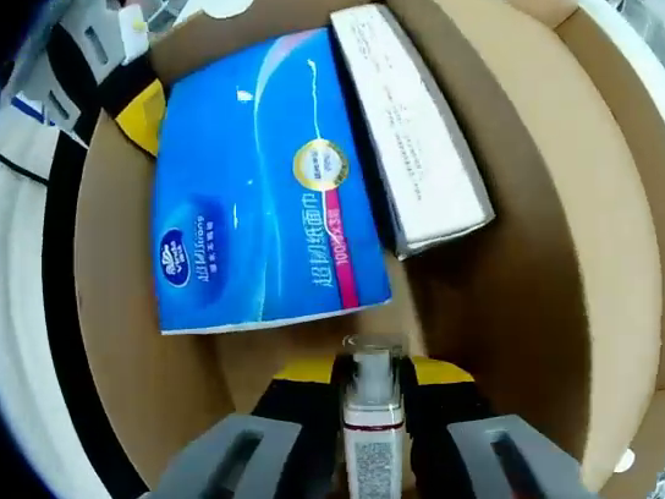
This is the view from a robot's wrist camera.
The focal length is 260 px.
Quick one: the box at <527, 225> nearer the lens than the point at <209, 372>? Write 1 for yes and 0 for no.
1
